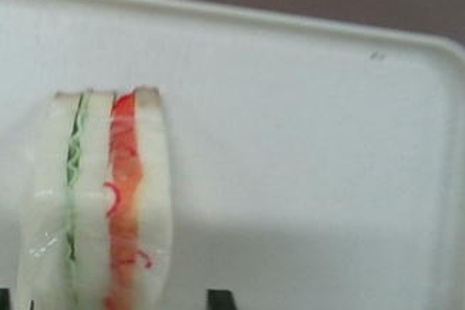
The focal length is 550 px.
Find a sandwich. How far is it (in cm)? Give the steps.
Position in the image: (105, 243)
Edges: (16, 280), (166, 278)
Span in pixels = √((166 - 16)² + (280 - 278)²) = 150 px
True span ≈ 5.3 cm
Distance = focal length × true span / span in pixels = 550 × 5.3 / 150 = 19.4 cm
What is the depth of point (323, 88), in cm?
25.4
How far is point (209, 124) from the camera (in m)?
0.25
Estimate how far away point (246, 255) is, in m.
0.25
